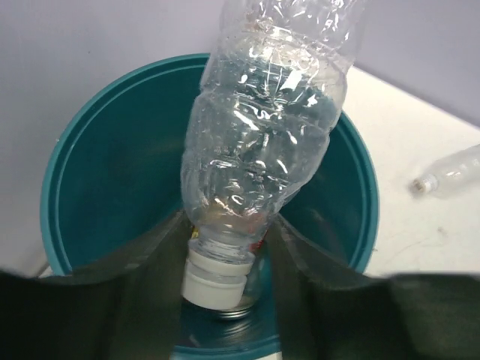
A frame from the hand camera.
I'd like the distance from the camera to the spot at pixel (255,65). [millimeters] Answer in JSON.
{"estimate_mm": 143}
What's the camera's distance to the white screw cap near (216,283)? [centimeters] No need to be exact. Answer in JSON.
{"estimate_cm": 13}
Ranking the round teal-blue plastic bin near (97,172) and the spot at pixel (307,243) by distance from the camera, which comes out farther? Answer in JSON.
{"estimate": "round teal-blue plastic bin near (97,172)"}
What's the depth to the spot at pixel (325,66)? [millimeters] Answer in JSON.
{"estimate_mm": 147}
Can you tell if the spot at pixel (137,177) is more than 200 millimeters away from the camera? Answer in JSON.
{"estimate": true}
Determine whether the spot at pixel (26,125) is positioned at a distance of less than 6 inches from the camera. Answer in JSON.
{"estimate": false}
